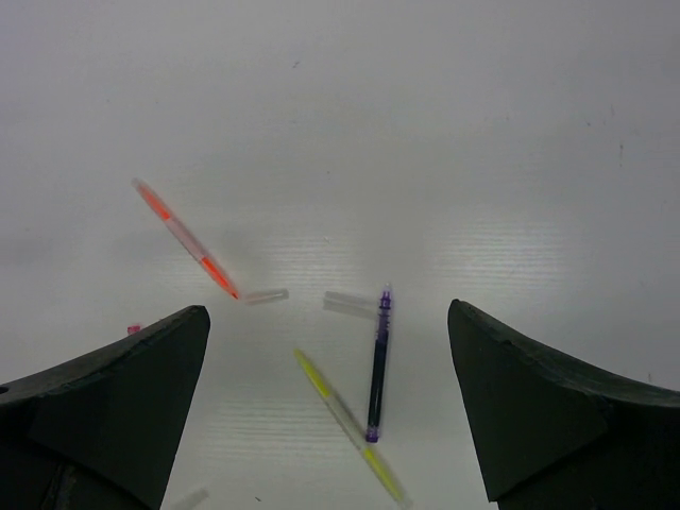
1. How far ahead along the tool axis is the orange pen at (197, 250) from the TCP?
15.6 centimetres
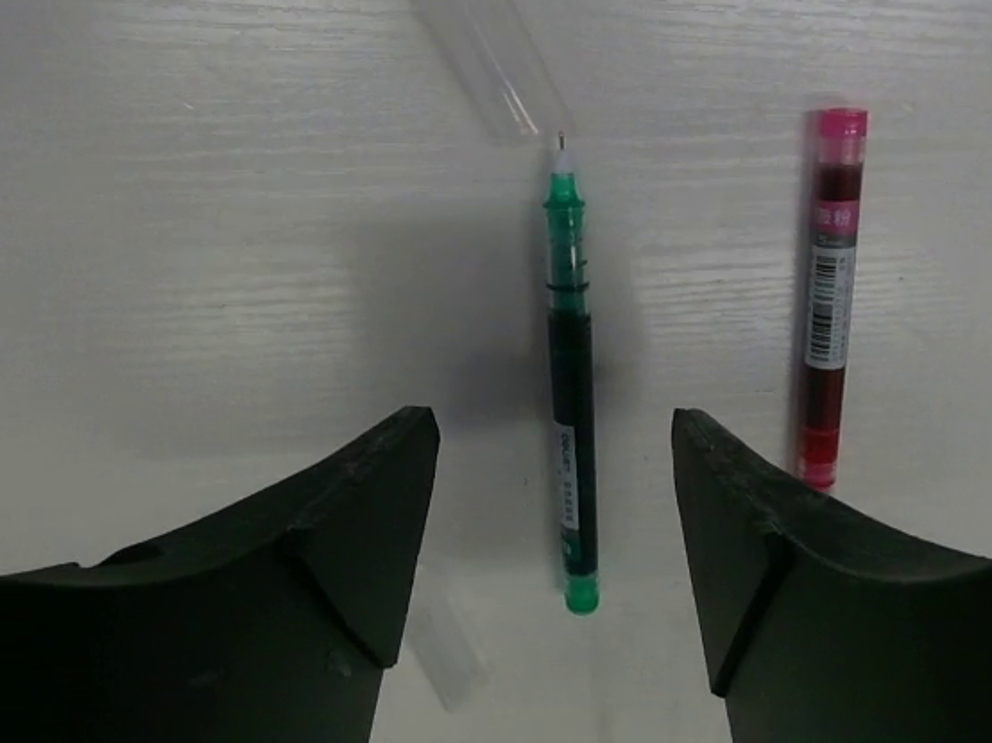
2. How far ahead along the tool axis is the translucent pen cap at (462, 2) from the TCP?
5.1 centimetres
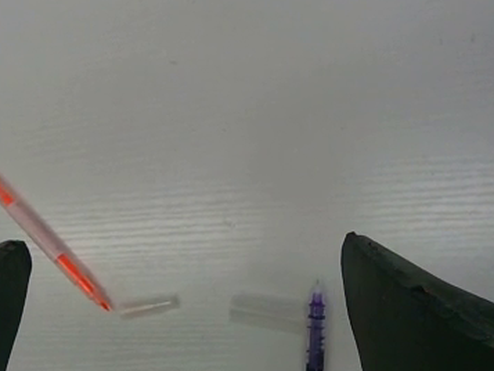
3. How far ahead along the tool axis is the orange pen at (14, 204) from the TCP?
13.4 centimetres
